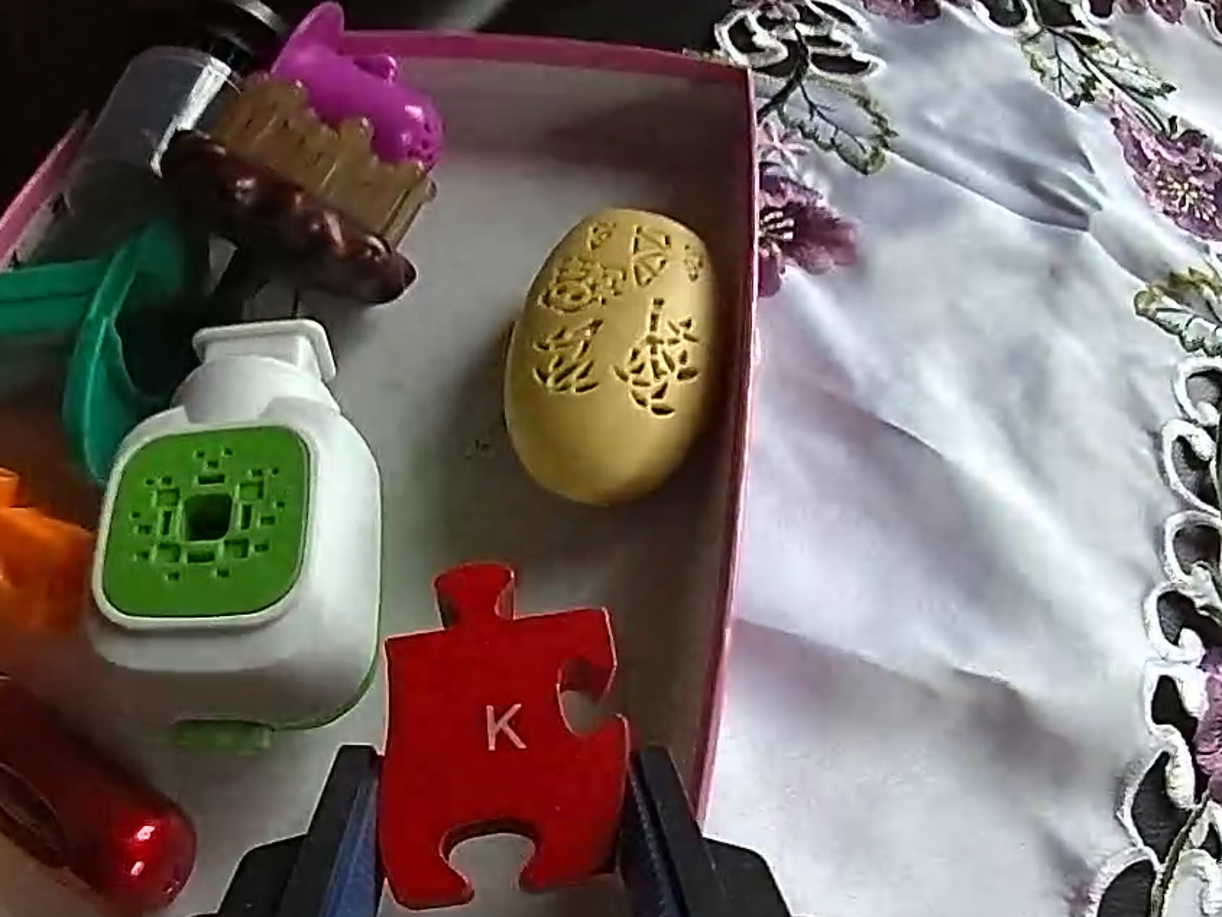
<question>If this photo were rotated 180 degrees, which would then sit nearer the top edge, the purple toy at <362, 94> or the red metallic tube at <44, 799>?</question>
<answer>the red metallic tube</answer>
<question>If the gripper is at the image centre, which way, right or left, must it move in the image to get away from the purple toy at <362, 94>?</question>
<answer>right</answer>
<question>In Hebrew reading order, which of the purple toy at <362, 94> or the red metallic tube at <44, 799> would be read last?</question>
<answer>the red metallic tube</answer>
